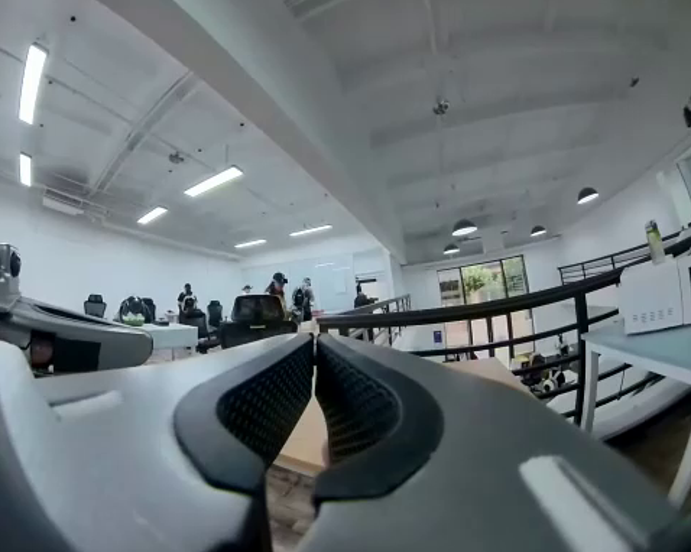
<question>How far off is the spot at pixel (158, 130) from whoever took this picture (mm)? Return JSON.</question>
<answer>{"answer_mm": 2162}</answer>
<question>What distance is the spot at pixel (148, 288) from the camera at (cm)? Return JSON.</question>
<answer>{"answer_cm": 464.6}</answer>
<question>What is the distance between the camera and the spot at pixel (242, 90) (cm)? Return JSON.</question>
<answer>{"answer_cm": 80.3}</answer>
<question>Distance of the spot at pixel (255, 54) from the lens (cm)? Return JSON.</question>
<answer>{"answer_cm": 74.7}</answer>
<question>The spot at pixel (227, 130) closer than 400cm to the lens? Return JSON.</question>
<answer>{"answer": true}</answer>
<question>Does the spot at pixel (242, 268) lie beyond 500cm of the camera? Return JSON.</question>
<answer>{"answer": true}</answer>
